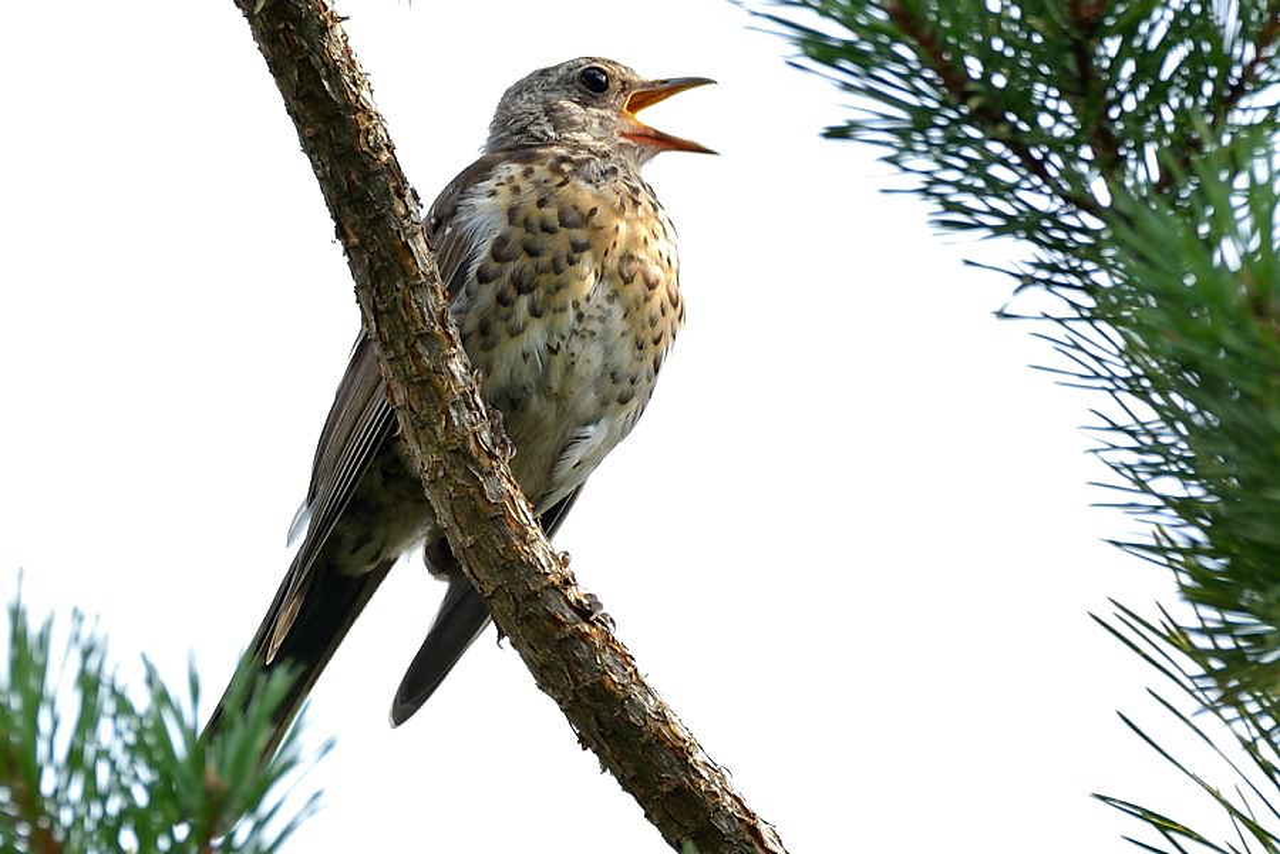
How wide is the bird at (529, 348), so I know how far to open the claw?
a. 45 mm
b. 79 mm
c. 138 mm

b

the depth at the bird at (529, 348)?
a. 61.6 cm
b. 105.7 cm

a

